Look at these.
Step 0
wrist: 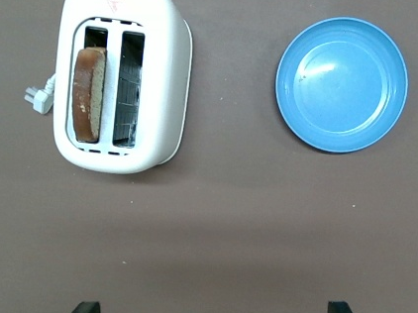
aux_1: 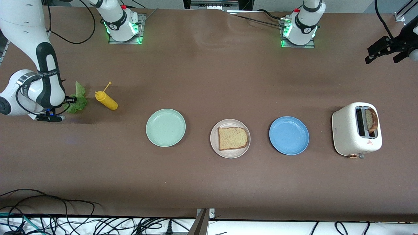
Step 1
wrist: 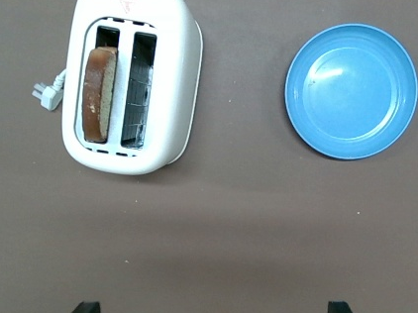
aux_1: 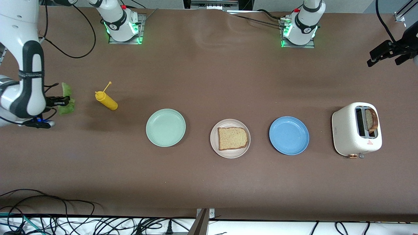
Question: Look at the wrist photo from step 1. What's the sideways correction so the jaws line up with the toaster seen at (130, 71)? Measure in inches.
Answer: 4.5in left

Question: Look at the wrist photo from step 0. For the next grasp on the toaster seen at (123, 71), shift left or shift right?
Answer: Left

